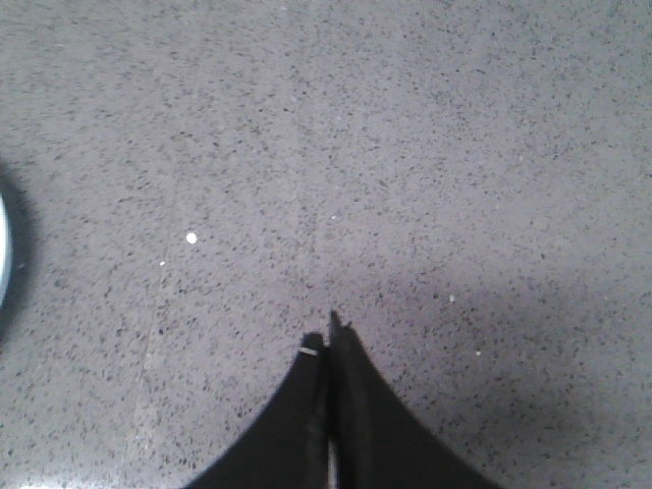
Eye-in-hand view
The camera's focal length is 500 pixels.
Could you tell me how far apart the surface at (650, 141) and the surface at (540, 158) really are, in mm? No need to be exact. Around 72 millimetres
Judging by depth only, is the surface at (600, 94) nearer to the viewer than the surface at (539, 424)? No
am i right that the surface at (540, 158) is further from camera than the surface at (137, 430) Yes
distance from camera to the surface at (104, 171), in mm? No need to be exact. Around 305 millimetres
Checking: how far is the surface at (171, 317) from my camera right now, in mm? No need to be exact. Around 274 millimetres
